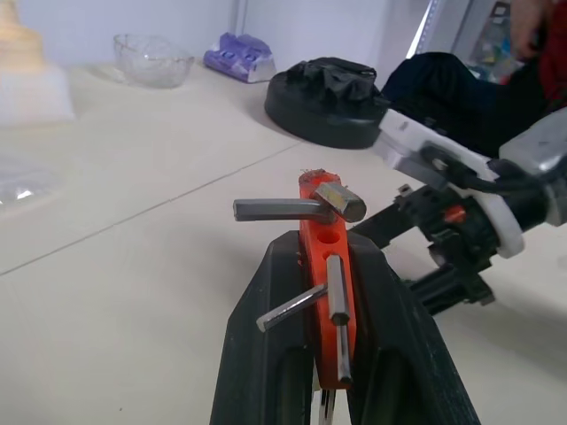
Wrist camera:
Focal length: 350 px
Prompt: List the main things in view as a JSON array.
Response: ["red-orange holder with metal keys", "clear bowl", "purple crumpled item", "round black object", "white and black robot arm", "white table"]

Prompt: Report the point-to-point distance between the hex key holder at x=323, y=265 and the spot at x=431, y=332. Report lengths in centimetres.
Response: 2.3cm

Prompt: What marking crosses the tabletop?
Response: a thin dark straight line

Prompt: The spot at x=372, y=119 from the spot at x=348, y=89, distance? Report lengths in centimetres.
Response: 5.4cm

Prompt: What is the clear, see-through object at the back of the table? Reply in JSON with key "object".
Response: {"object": "bowl"}

